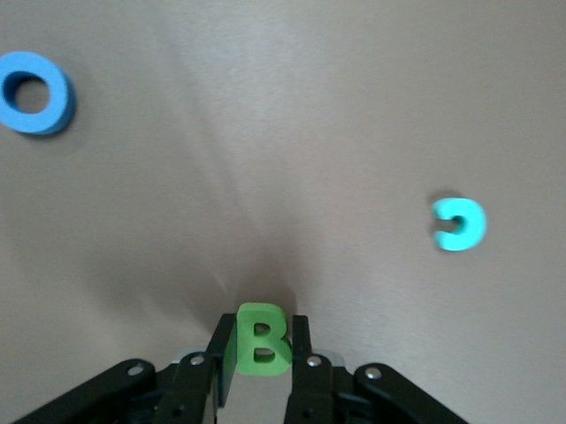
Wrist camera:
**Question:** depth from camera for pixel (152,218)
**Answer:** About 15.5 centimetres from the camera.

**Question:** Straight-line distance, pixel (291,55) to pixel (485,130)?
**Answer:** I'd say 9.9 centimetres.

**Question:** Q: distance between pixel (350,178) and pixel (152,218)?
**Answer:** ~9.3 centimetres

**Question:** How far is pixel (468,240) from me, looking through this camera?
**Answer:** Its depth is about 15.9 centimetres.

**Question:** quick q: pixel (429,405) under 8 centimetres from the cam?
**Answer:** No

